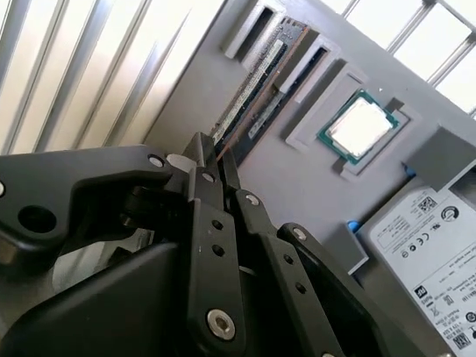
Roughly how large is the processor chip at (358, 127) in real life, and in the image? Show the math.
Actual size ≈ 3.6 cm
Edge pixels: (336, 151), (379, 106)
Size in pixels = √((379 − 336)² + (151 − 106)²) = 62 px
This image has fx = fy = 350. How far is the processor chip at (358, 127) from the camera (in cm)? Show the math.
Distance = focal length × actual size ÷ size in pixels = 350 × 3.6 ÷ 62 = 20.3 cm
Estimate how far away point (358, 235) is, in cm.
25.5
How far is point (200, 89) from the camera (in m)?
0.211
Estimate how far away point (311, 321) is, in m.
0.073
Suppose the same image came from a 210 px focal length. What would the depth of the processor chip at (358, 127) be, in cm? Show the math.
Distance = focal length × actual size ÷ size in pixels = 210 × 3.6 ÷ 62 = 12.2 cm
